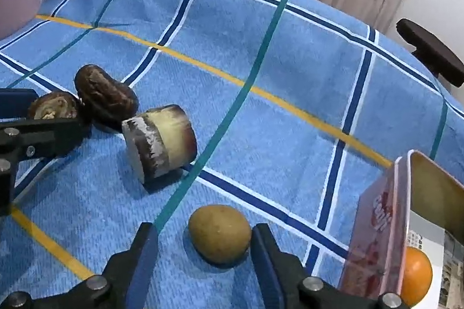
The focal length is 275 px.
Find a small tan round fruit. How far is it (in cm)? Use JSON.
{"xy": [219, 240], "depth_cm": 11.1}
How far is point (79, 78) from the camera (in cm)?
14.2
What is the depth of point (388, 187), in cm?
12.2
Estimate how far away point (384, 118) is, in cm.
16.4
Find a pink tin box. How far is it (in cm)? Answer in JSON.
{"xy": [377, 231], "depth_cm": 11.2}
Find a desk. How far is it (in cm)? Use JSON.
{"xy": [289, 101], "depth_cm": 18.5}
